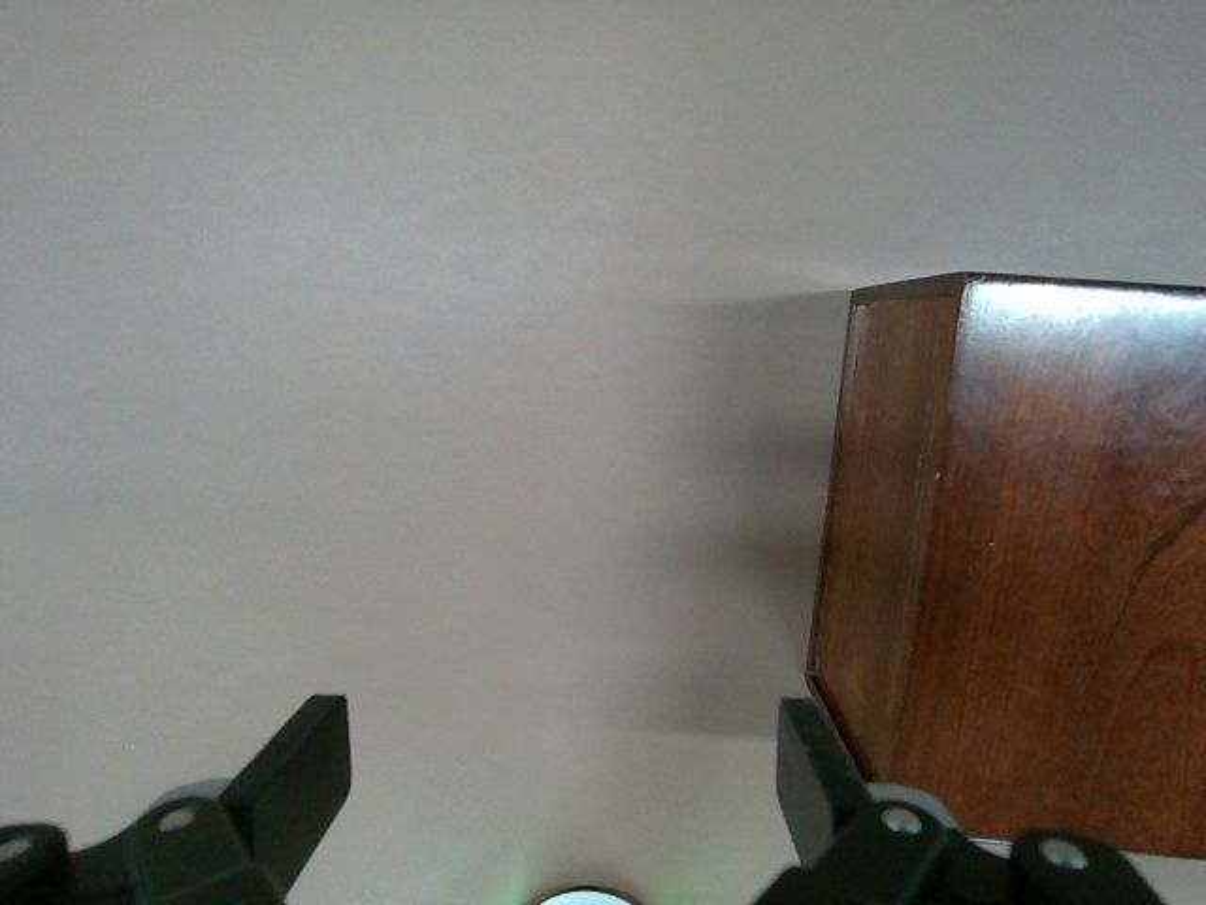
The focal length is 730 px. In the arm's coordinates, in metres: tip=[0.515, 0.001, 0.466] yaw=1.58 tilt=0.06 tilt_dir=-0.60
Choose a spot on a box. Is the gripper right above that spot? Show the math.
Box: at (1026, 566)
Going straight down, the gripper lands at: (617, 455)
Error right in the image ≈ 0.242 m
Error up in the image ≈ -0.040 m
Image right, in the arm's axes = (cos(yaw), sin(yaw)) = (cos(1.58), sin(1.58)) = (-0.009, 1.000)
Image up, in the arm's axes = (-sin(yaw), cos(yaw)) = (-1.000, -0.009)
Move = error right × image right + error up × image up = 0.242 × (-0.009, 1.000) + (-0.040) × (-1.000, -0.009) = (0.038, 0.242) m
Target = tip + move = (0.515, 0.001) + (0.038, 0.242) = (0.553, 0.243) m
Distance to move = √(0.038² + 0.242²) = 0.245 m
Lined up (within 0.02 m)? 0.245 ≥ 0.02, so no
